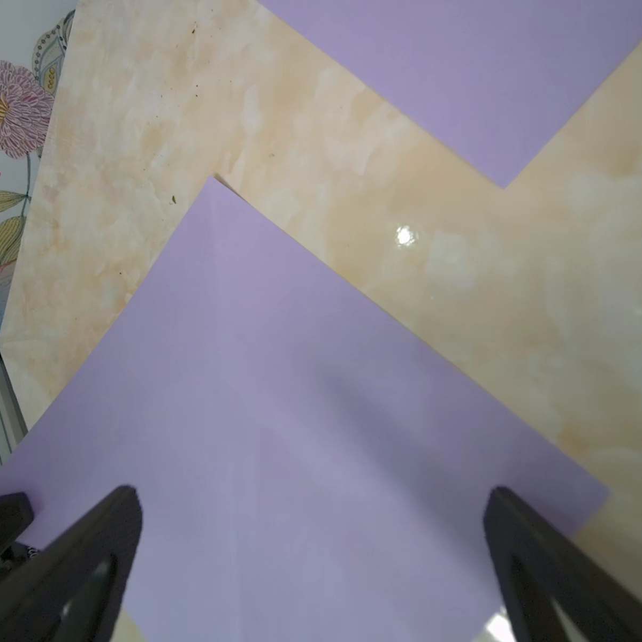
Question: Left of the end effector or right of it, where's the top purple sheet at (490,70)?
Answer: right

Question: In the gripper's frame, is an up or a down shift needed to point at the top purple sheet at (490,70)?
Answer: up

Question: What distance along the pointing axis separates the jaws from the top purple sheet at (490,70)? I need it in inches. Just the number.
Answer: 2.8

